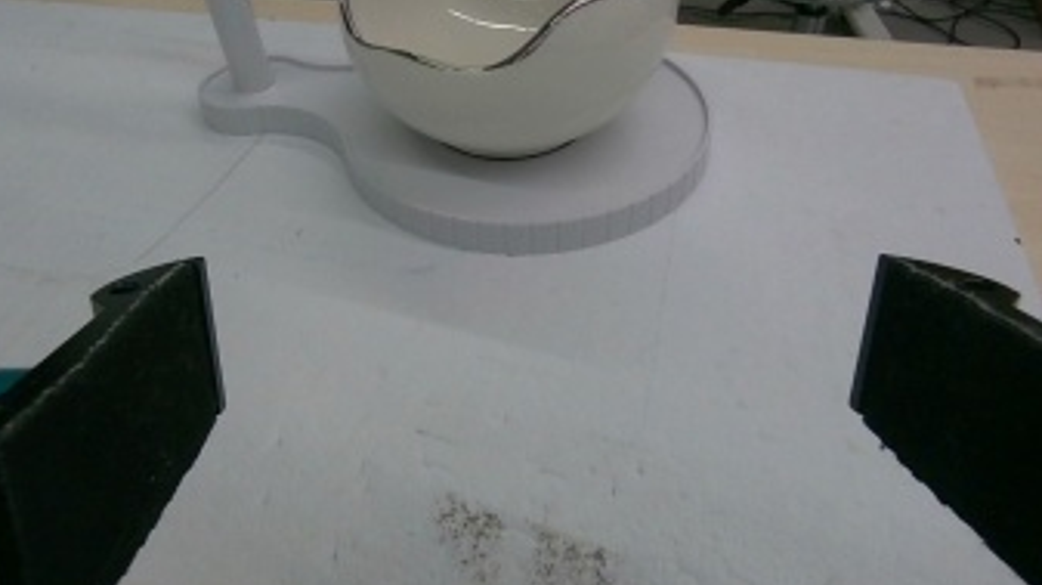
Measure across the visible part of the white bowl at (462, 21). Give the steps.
Physical size ≈ 12.5 cm
Opposite edges: (344, 21), (672, 21)
Size in pixels = 672 − 344 = 328 px
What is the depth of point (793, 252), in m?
0.253
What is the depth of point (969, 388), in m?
0.076
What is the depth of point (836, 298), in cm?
23.5
